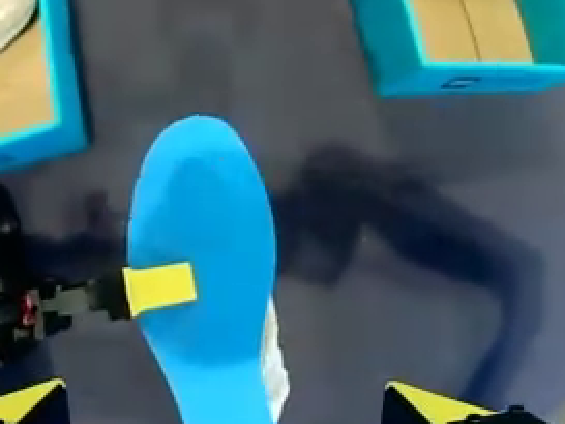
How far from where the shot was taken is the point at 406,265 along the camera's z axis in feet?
2.024

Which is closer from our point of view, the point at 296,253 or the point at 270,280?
the point at 270,280

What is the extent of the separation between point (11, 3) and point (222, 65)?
11.77 inches

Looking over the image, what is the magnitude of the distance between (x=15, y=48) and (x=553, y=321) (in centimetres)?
100.3

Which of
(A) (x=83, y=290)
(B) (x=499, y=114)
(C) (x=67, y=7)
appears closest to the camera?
(A) (x=83, y=290)

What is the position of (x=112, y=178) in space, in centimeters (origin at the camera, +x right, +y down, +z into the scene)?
(-21.5, -4.4, 52.6)

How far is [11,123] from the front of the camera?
1.609 feet

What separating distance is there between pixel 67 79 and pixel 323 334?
46.8 cm

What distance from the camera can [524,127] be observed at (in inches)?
26.57

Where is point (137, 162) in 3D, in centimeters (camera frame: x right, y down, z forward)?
(-18.4, -6.5, 53.3)

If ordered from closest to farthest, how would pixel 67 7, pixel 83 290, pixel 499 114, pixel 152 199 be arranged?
pixel 83 290, pixel 152 199, pixel 67 7, pixel 499 114

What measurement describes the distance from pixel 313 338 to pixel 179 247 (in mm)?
387

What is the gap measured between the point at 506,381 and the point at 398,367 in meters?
0.245

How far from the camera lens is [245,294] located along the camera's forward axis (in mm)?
255

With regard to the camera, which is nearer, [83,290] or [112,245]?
[83,290]

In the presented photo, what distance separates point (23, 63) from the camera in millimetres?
492

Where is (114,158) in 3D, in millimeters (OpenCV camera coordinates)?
(-213, -71, 526)

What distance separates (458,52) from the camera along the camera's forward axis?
63.9 centimetres

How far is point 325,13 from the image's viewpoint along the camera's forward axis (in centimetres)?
59.3

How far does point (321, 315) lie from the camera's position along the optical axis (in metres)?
0.586

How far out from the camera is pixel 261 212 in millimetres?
261

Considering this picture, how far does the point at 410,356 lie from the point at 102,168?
1.700 feet
